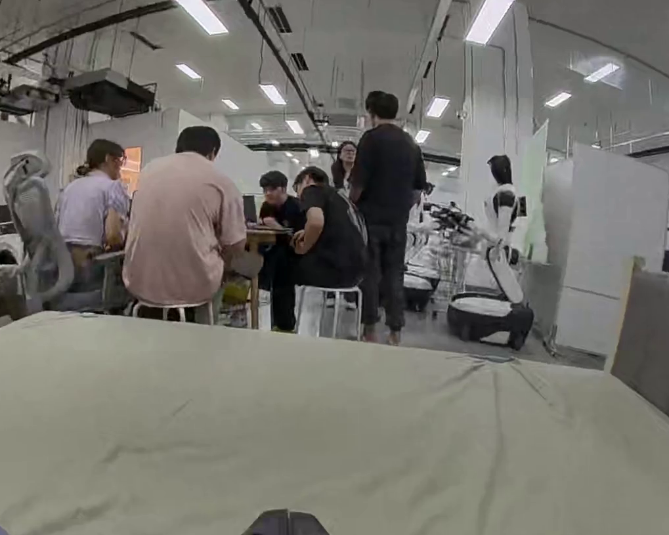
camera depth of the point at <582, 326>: 2.740 metres
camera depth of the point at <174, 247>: 1.388 metres
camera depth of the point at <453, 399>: 0.714 metres
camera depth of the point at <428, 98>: 6.769 metres
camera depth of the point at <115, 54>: 5.604 metres
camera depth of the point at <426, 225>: 3.743 metres
